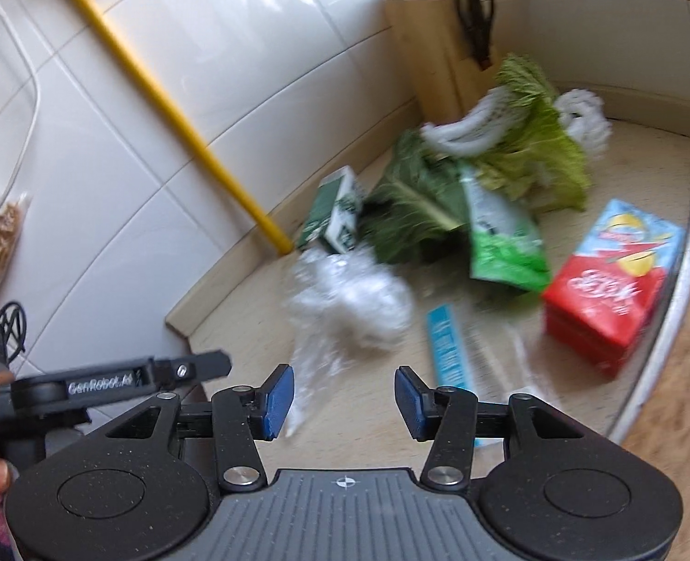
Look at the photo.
Which is farther away in this picture, the spot at <498, 351> or the spot at <185, 349>?
Answer: spot at <185, 349>
Estimate depth: the spot at <574, 324>. Answer in centimeters. Number only.
Answer: 16.4
Who's closer to the camera, the spot at <216, 427> or the spot at <322, 202>?
Answer: spot at <216, 427>
Of the spot at <251, 378> and the spot at <508, 128>, which is a longer way from the camera?
Answer: spot at <251, 378>
Not the pixel distance, the real one: how far is the spot at <322, 202> from the spot at <574, 324> in centimeters? Number only.
Answer: 27.4
